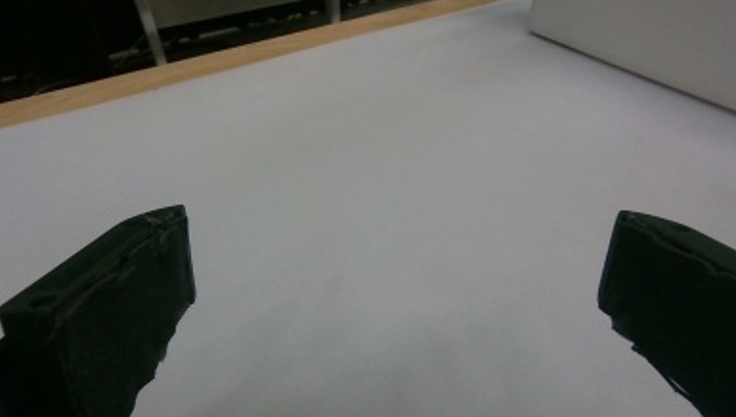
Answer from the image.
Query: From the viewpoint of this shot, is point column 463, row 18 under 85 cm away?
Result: Yep.
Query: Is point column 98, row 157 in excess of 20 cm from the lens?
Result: Yep.
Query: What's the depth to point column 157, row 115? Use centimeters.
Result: 32
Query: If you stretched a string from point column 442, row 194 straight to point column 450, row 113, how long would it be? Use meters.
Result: 0.10
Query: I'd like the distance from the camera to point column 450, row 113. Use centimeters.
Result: 33
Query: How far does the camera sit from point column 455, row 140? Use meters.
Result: 0.30
